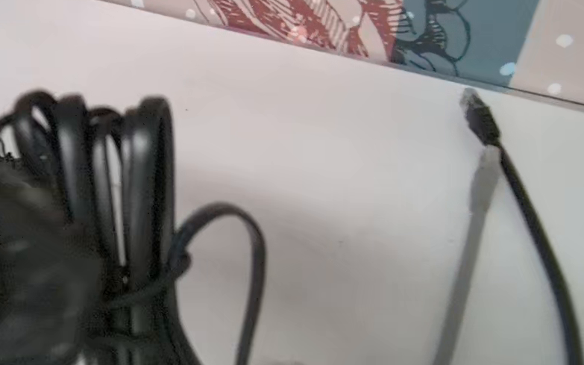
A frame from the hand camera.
Operator: How far away from the viewer does point 315,164 sit, in inches? Format: JSON
Robot: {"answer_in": 13.3}
Operator: Work out how far point 71,33 is from the camera's viewpoint. Report lengths in inches. Format: JSON
Robot: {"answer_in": 18.3}
Operator: Could you estimate how far point 401,181 is from the camera, in inches? Format: JSON
Robot: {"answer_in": 13.0}
Operator: Camera distance of point 472,242, in inches? Format: JSON
Robot: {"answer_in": 11.7}
Operator: Straight-line distance, point 71,33 to point 315,164, in inches? Format: JSON
Robot: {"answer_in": 11.4}
Operator: Distance from point 503,239 to point 401,181, in inches? Format: JSON
Robot: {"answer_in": 2.4}
